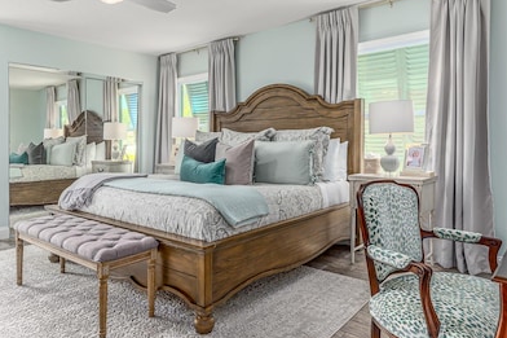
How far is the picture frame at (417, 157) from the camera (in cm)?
352.7
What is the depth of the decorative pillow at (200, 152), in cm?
372.5
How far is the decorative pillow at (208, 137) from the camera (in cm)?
478.1
